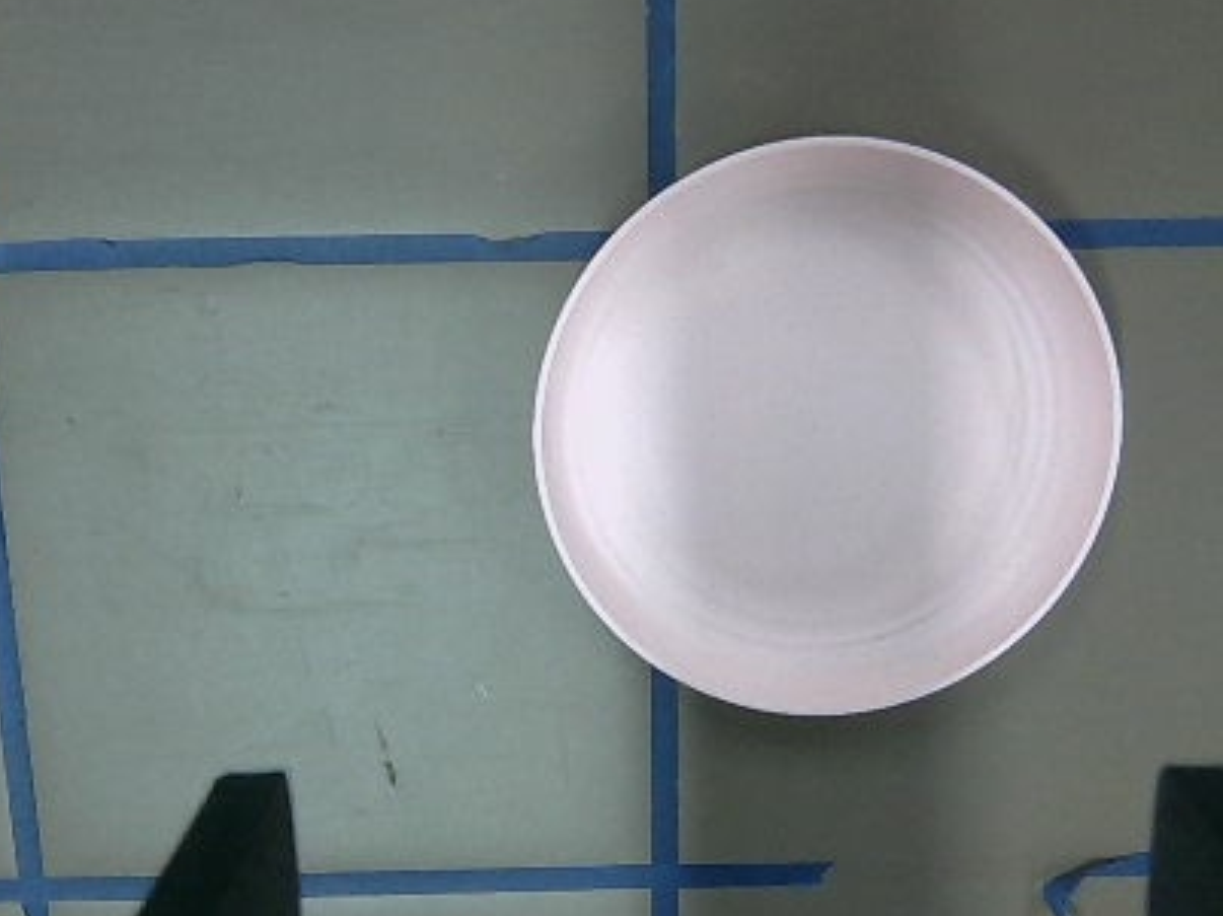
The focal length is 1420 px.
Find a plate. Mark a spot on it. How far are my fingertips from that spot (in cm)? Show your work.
Where the fingertips would meet: pixel (720, 802), depth ≈ 15.9 cm
Plate: pixel (825, 415), depth ≈ 49.3 cm
Forward = object depth − fingertip depth = 49.3 − 15.9 = 33.4 cm
Right of the fingertips ≈ 6.1 cm
Down from the fingertips ≈ -5.3 cm
Straight-line distance = √(forward² + right² + down²) = √(33.4² + 6.1² + (-5.3)²) = 34.4 cm
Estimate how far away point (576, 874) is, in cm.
53.3
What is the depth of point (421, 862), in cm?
53.1
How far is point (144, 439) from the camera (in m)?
0.495
